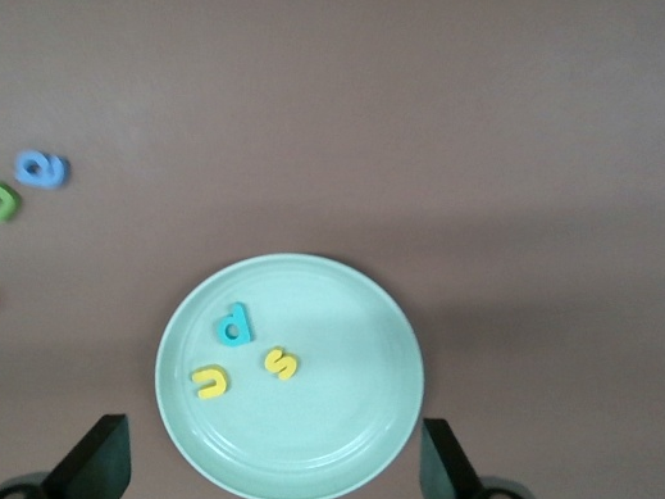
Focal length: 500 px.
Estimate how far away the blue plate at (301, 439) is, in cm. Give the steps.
Real size ≈ 19.8 cm
Edges: (156, 379), (422, 379)
Apparent size = 422 - 156 = 266 px
Distance from the camera = focal length · real size / apparent size = 500 · 19.8 / 266 = 37.2 cm
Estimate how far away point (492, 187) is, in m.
0.372
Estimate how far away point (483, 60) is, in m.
0.358
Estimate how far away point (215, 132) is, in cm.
36.6
